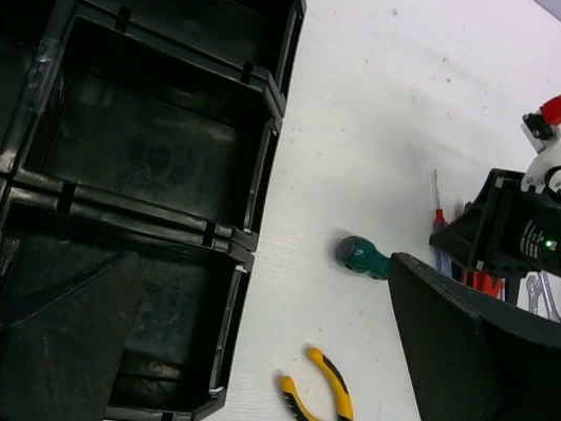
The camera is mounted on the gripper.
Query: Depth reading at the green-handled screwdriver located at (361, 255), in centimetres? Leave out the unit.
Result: 38.5
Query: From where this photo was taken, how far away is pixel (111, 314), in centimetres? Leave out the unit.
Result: 12.4
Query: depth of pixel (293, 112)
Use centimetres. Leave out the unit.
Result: 40.4
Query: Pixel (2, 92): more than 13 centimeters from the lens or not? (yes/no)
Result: Yes
